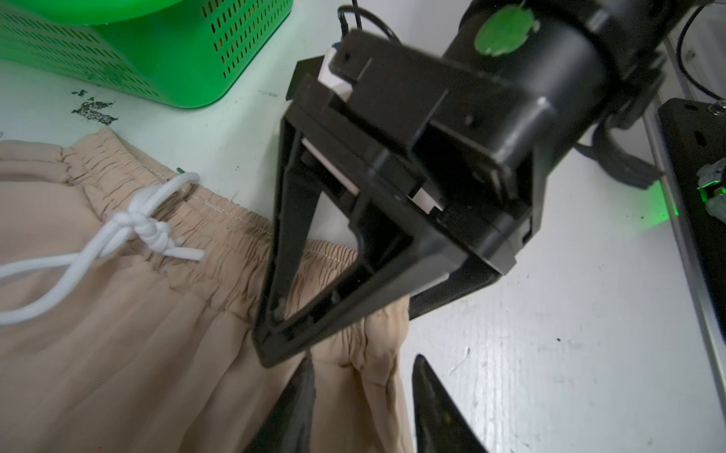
Operator: After a horizontal flip (left swapped with right), which half of the image would the white drawstring located at (129, 221) be in, left or right?
(A) left
(B) right
Robot: B
Operator: Does the white drawstring located at (129, 221) fall inside the right half of the frame?
(A) yes
(B) no
Robot: B
